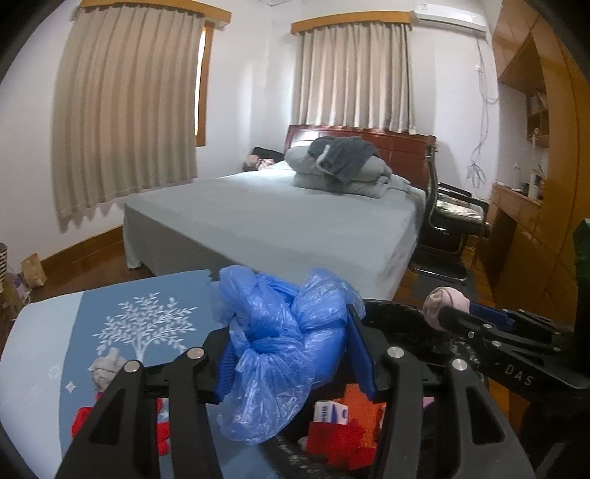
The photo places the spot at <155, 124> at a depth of 156cm.
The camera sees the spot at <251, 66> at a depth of 225cm.
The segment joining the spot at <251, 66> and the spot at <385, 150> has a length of 212cm.
